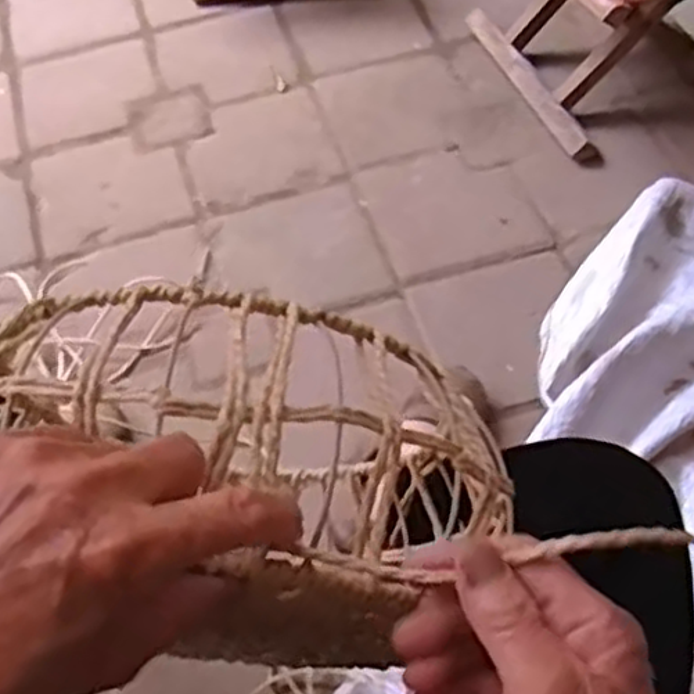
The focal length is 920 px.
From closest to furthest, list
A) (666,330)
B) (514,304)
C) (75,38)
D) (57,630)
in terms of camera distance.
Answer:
(57,630)
(666,330)
(514,304)
(75,38)

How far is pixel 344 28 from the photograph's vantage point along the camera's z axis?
1423mm

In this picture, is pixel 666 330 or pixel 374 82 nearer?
pixel 666 330

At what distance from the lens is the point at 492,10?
147.6cm

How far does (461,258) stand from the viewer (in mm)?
1135

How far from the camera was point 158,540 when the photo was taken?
29.0 cm

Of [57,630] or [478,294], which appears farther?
[478,294]

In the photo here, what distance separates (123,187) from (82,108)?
0.566ft

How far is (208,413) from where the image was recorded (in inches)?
13.81

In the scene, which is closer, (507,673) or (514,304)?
(507,673)

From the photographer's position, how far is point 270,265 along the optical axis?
3.792ft

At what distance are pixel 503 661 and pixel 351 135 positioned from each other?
1.06 metres

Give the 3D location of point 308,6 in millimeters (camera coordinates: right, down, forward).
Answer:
(-60, -533, 1454)

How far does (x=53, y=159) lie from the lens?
1300 mm

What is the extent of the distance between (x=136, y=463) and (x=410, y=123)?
1.06m

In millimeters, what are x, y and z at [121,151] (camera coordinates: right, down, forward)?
(-312, -270, 1298)

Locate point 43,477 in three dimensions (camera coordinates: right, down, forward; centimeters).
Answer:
(-9.6, 4.1, 29.7)

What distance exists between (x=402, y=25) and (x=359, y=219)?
413 millimetres

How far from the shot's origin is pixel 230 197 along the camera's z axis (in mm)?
1225

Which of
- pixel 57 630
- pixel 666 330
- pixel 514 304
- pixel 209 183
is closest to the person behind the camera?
pixel 57 630

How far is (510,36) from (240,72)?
0.40m

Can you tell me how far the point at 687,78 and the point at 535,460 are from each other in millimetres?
982

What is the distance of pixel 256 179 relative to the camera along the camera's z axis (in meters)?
1.24
